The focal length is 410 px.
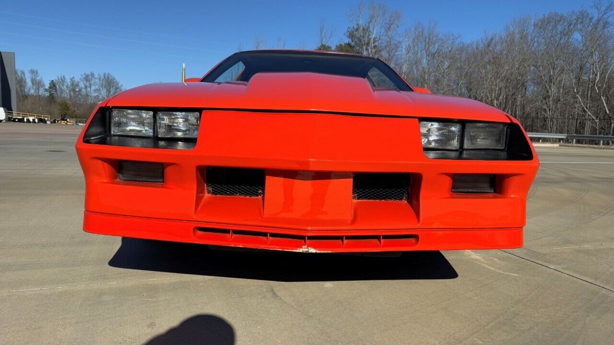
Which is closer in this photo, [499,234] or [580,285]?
[499,234]

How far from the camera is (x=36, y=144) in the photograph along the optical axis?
35.7 ft

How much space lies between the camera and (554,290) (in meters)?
2.22

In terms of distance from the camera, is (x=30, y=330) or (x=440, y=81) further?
(x=440, y=81)

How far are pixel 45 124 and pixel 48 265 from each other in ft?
141

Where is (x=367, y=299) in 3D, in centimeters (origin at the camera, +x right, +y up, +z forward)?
(30, -63, 201)

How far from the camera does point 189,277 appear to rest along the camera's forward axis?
7.27ft

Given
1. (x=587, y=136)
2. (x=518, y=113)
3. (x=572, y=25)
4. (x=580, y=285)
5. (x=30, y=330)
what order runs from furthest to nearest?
(x=518, y=113), (x=572, y=25), (x=587, y=136), (x=580, y=285), (x=30, y=330)

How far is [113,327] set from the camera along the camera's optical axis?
1672 millimetres

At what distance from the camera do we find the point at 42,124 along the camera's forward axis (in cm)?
3709

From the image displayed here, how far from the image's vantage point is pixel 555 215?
408cm

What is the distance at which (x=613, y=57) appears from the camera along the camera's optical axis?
1167 inches

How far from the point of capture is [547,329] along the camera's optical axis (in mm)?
1784

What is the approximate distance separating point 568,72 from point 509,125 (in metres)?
37.8

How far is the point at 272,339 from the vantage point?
1.62 metres

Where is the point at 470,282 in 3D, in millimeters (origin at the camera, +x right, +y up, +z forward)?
(924, -626, 2305)

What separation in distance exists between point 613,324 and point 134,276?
93.1 inches

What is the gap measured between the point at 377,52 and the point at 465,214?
3196 centimetres

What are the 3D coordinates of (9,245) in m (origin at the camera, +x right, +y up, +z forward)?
(-1.95, -0.48, 2.67)

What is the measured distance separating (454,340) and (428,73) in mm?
35693

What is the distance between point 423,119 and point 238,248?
108 cm

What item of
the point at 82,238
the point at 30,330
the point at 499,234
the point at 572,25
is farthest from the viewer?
the point at 572,25

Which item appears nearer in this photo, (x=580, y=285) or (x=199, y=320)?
(x=199, y=320)
